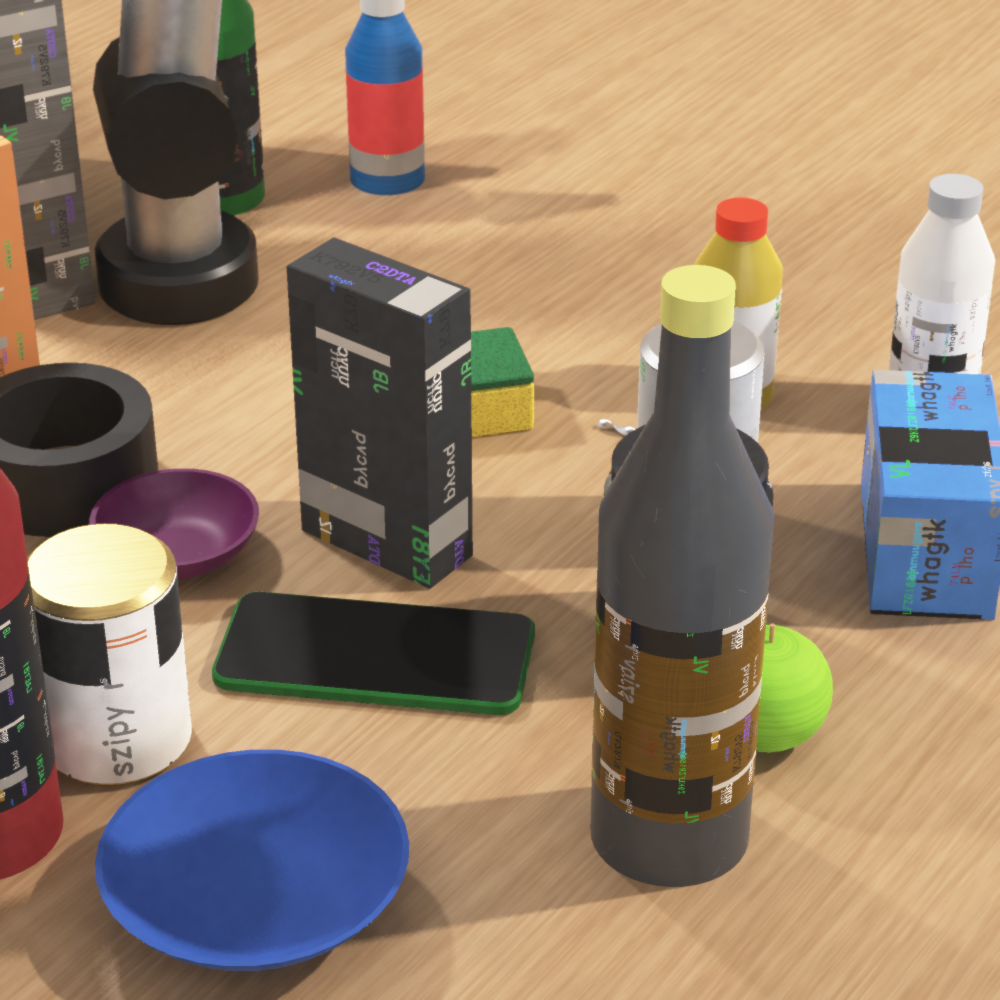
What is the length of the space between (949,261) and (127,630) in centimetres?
53.2

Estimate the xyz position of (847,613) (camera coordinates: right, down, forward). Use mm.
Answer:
(186, 61, 1306)

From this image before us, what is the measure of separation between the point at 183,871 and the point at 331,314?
304 mm

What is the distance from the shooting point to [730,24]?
6.325 feet

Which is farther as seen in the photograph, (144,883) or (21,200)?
(21,200)

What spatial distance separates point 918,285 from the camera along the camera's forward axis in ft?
4.59

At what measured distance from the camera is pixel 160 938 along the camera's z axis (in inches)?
42.91

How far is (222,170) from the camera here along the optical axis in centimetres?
150.3

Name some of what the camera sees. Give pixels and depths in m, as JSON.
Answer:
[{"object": "bowl", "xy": [252, 859], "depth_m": 1.145}]

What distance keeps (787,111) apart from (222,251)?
47.6cm

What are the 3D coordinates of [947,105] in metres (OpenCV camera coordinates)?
(0.332, -0.292, 1.809)

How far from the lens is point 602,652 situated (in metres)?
1.09

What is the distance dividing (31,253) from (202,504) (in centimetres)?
25.7

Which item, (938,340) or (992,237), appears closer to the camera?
(938,340)

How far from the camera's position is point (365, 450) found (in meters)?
1.30

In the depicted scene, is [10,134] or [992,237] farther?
[992,237]

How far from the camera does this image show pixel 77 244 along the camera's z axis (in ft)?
5.06

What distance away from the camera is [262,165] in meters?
1.68
